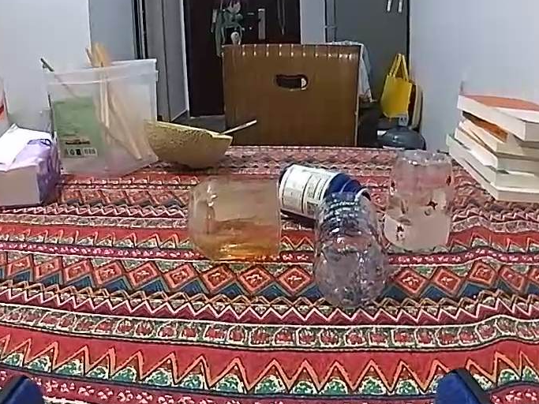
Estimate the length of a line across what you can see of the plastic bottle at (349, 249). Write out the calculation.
True span ~ 5.4 cm
Edges: (314, 258), (380, 242)
Span in the image = sqrt((380 - 314)**2 + (258 - 242)**2) = 68 px
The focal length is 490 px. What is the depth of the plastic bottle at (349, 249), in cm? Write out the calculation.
Distance from the camera = focal length * true span / span in the image = 490 * 5.4 / 68 = 38.9 cm
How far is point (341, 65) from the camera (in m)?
1.271
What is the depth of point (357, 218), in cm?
40.6
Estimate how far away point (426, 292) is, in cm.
40.5
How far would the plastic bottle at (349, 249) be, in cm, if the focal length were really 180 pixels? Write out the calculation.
Distance from the camera = focal length * true span / span in the image = 180 * 5.4 / 68 = 14.3 cm
